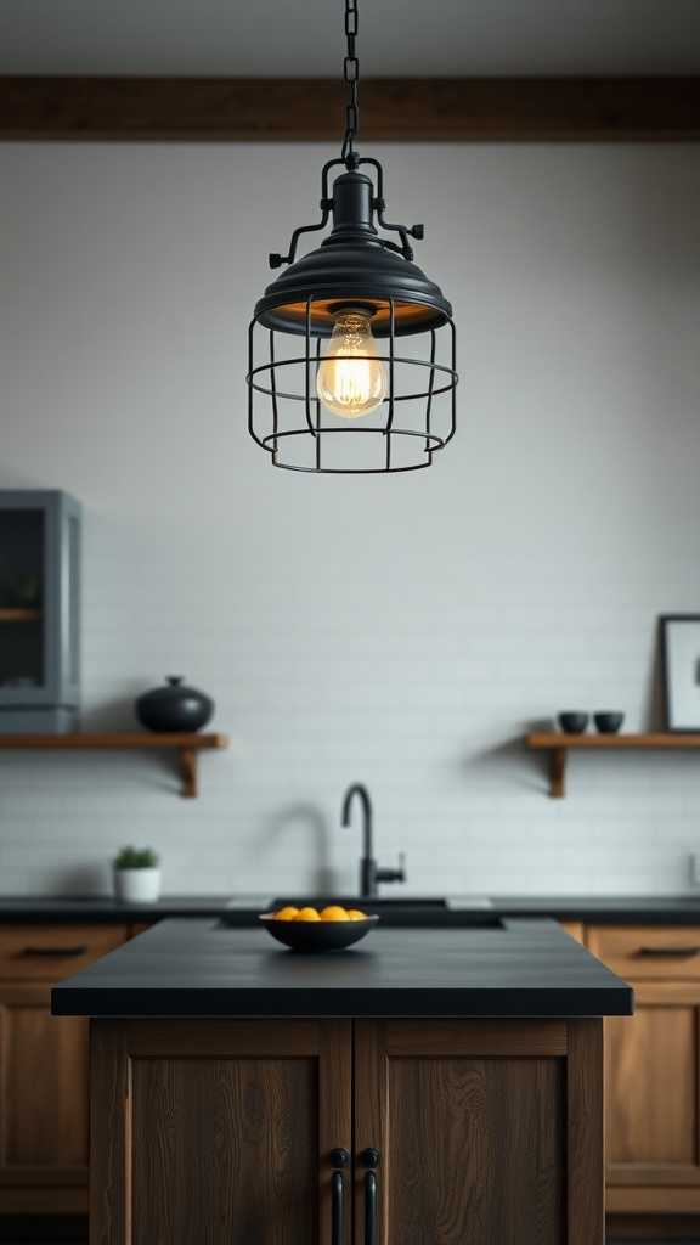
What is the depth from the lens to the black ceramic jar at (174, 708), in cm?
455.9
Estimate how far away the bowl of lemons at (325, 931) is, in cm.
296.5
